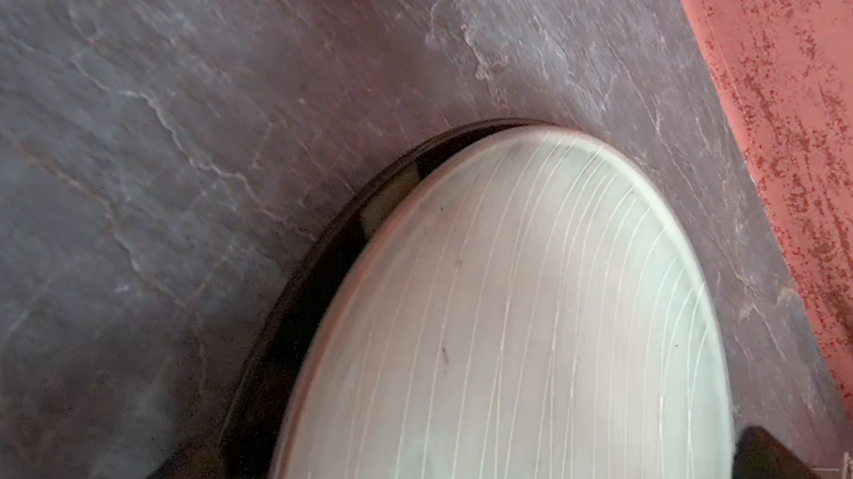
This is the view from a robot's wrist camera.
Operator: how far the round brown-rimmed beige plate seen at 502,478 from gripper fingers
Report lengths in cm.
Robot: Around 8.2cm, I'd say.
